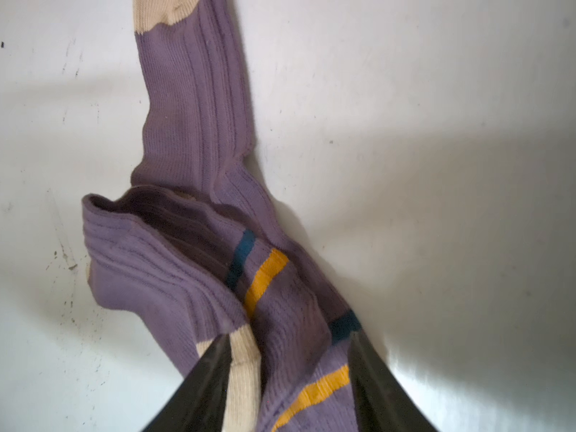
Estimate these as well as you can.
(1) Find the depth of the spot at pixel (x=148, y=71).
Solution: 7 inches
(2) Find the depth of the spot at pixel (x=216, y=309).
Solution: 5 inches
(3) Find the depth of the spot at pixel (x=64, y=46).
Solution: 9 inches
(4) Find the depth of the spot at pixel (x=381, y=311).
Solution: 5 inches
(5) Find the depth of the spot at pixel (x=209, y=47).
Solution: 6 inches
